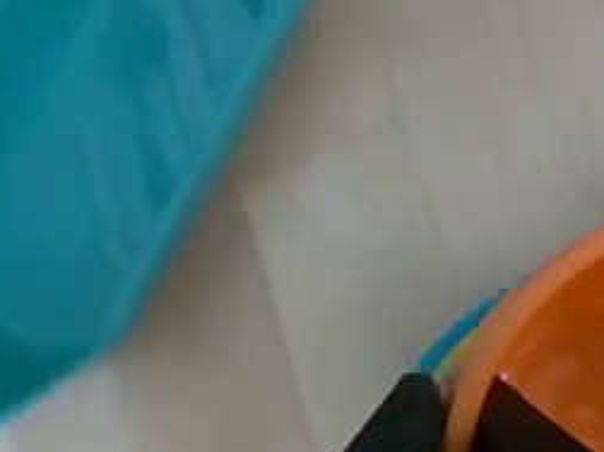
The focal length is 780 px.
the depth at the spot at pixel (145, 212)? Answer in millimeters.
218 mm from the camera.
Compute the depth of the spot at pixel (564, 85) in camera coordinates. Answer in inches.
8.1 in from the camera.
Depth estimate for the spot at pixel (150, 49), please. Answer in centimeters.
22.3 cm or so.
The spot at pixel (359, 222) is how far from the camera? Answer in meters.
Depth: 0.211 m.
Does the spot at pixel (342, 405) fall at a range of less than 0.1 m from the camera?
no
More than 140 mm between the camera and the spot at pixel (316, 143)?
yes
